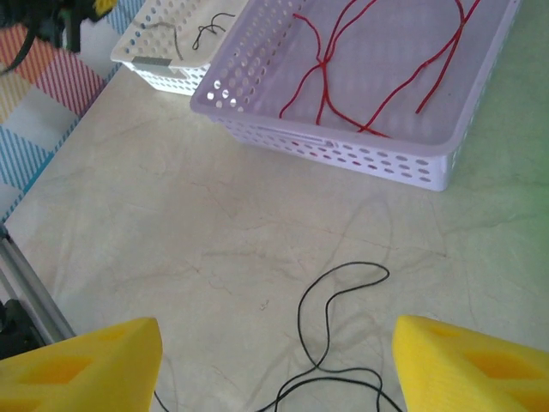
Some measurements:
**Right or left: which direction should I push the white basket near x=177, y=77 to close its gap with the photo's centre line?**
right

**If you pull the white basket near x=177, y=77 toward the centre of the photo, on which side of it are you, left or right?**
right

